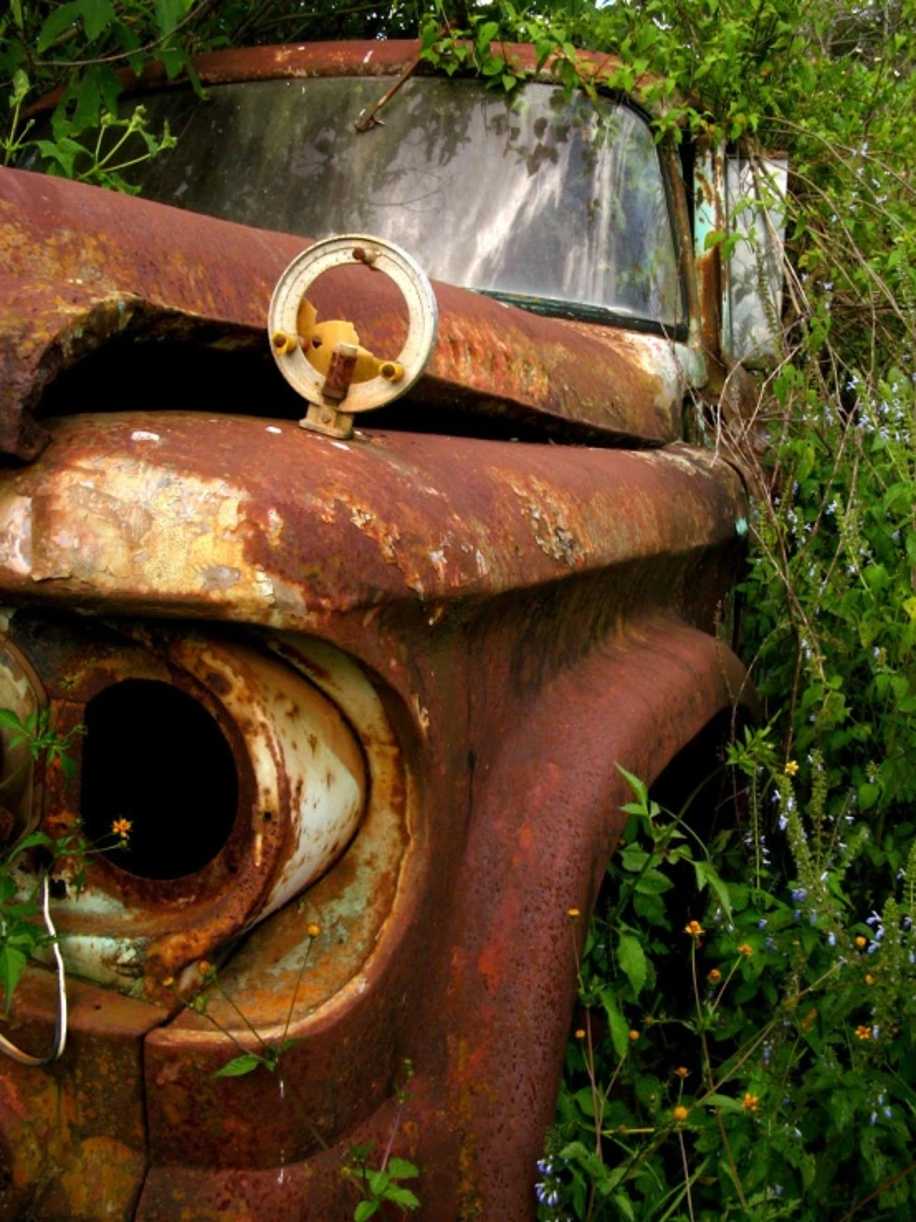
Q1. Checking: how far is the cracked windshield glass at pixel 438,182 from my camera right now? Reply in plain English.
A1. In camera coordinates, the cracked windshield glass at pixel 438,182 has a depth of 4554 millimeters.

